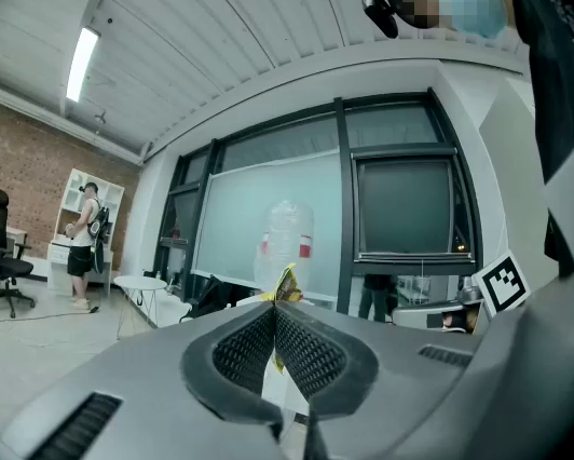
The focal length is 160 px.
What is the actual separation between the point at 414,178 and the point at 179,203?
10.168 ft

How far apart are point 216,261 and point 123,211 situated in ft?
8.969

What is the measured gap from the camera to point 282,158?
175.1 cm

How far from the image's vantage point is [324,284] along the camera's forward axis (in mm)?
1272

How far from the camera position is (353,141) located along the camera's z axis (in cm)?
142.6

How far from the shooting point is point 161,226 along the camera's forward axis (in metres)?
2.383

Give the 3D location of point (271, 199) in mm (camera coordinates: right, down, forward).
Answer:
(-157, -313, 1627)

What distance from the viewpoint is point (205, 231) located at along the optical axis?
6.439 feet

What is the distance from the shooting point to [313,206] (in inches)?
56.31

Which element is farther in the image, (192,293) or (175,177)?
(175,177)

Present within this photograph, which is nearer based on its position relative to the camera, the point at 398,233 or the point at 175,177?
the point at 398,233

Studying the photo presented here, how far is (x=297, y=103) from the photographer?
5.155 ft

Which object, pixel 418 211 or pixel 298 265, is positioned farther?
pixel 418 211

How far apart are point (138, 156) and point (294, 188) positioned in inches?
139.72

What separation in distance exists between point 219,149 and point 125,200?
241.7cm

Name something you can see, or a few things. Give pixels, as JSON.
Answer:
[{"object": "packet", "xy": [286, 285]}]

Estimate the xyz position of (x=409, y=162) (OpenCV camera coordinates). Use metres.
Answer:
(1.055, -0.559, 1.169)

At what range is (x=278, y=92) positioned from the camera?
1447 millimetres
